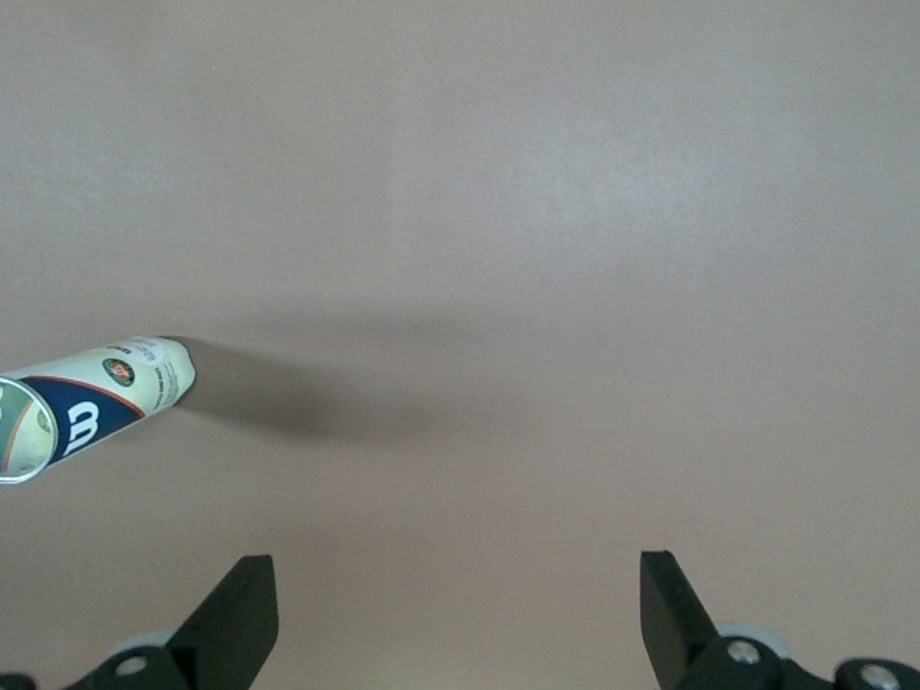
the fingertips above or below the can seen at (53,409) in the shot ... Below.
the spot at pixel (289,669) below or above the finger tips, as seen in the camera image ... Below.
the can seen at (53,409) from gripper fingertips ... 391 mm.
